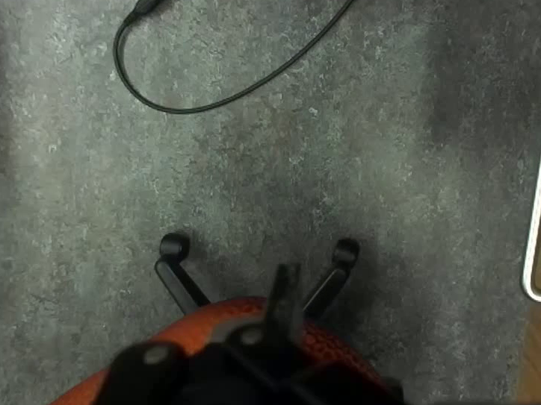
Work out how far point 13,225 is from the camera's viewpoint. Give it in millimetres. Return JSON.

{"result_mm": 1219}

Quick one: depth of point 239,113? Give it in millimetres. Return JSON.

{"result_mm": 1053}

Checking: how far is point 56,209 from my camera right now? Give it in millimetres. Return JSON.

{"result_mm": 1186}

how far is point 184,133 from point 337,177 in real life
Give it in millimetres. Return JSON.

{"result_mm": 306}

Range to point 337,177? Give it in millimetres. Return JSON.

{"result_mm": 1046}

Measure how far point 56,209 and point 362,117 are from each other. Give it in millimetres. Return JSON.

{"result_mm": 653}

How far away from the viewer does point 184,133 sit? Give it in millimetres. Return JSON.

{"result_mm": 1085}

